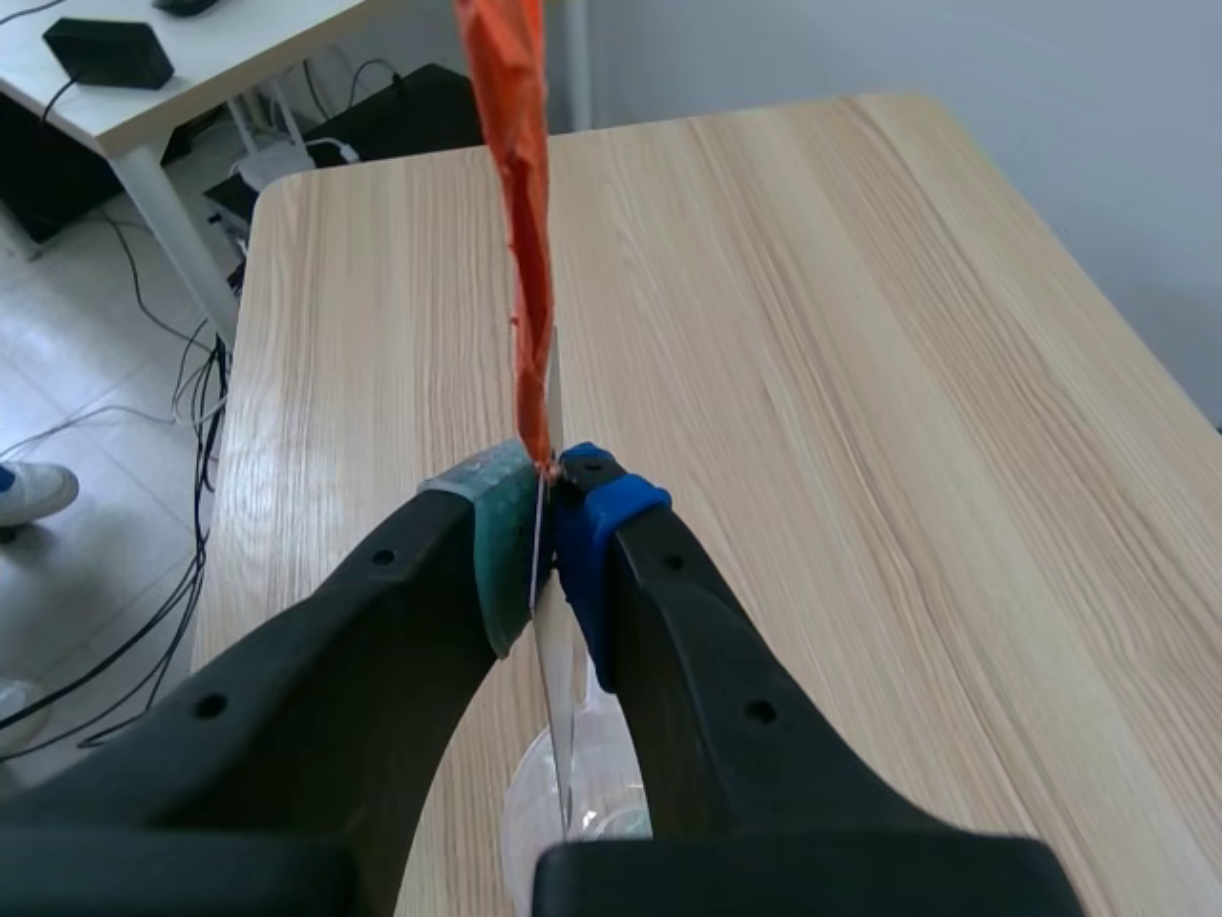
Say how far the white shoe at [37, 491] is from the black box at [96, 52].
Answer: 971 mm
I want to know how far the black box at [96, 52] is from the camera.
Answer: Looks like 709 mm.
